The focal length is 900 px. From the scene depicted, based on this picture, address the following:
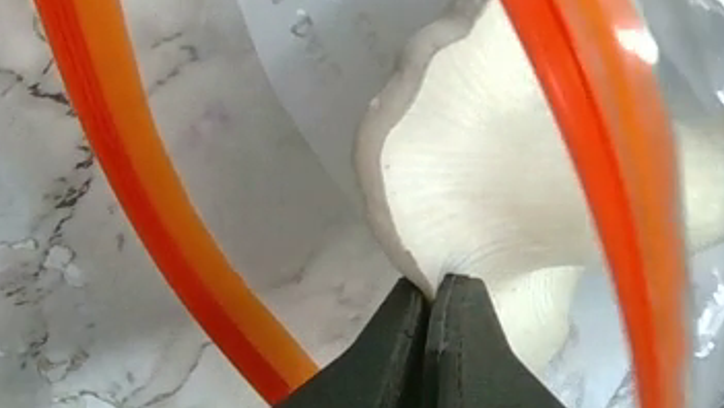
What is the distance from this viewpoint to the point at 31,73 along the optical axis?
0.15 metres

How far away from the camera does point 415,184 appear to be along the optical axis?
13.3 cm

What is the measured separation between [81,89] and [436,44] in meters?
0.06

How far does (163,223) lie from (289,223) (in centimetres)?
2.8

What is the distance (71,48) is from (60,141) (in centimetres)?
1.8

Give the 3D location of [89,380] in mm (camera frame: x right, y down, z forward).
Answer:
(-49, 32, 171)

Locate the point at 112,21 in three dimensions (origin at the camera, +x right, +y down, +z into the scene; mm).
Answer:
(-38, -29, 145)

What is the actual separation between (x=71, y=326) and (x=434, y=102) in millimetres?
79

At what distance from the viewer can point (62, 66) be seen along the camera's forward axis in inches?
5.73

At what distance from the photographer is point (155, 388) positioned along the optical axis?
177 millimetres

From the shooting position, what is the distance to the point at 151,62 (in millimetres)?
156

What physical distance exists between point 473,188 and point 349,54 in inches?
1.93

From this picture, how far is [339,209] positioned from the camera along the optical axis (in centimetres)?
18.2

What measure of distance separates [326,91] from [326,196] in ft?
0.07

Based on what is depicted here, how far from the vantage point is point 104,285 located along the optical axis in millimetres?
165

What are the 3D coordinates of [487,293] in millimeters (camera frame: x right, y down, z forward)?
(19, 13, 131)

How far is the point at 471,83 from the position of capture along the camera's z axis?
0.13 metres

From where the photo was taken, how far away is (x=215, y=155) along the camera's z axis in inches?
6.56
